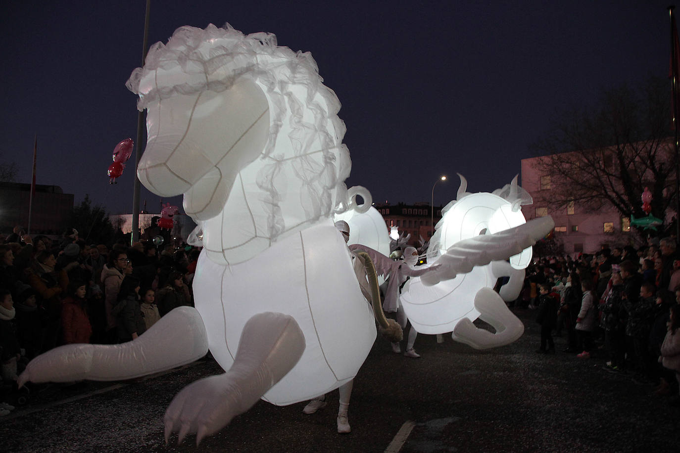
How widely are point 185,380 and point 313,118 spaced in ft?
15.8

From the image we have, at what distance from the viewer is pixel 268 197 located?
222cm

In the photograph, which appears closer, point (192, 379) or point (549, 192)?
point (192, 379)

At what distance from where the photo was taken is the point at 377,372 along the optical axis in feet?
21.5

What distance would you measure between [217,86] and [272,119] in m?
0.30

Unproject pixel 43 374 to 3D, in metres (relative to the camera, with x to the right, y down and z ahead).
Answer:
(-1.43, 0.72, 2.29)

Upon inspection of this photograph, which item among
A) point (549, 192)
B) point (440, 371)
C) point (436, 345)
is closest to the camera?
point (440, 371)

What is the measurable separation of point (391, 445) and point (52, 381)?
268cm

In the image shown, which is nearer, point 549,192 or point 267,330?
point 267,330

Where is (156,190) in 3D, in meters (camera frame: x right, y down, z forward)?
(-0.82, -0.16, 2.12)

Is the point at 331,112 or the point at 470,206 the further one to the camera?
the point at 470,206

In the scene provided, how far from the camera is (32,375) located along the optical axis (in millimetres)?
2287

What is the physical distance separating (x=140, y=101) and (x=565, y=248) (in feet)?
136

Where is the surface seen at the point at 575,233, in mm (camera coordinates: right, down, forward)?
(19174, 585, 38531)

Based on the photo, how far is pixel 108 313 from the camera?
6281 millimetres

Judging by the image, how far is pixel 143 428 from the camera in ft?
14.0

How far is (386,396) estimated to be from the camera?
17.7 ft

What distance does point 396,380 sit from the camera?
6.14 metres

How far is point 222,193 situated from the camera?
7.30 feet

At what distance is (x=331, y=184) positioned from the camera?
2.39 metres

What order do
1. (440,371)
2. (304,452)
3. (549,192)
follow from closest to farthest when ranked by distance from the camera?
1. (304,452)
2. (440,371)
3. (549,192)

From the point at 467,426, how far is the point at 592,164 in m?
19.8

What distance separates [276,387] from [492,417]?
119 inches
